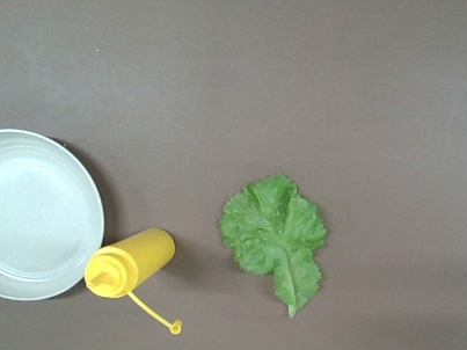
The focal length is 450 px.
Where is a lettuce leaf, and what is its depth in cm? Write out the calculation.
Pixel: (274, 230)
Opposite edges: (236, 194), (320, 278)
Span in the image = √((320 − 236)² + (278 − 194)²) = 119 px
True span ≈ 14.1 cm
Distance from the camera = focal length × true span ÷ span in the image = 450 × 14.1 ÷ 119 = 53.3 cm
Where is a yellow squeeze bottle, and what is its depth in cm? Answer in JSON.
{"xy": [124, 264], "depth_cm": 39.8}
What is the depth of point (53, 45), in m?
0.506
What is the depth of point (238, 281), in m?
0.552
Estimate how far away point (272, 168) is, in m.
0.530
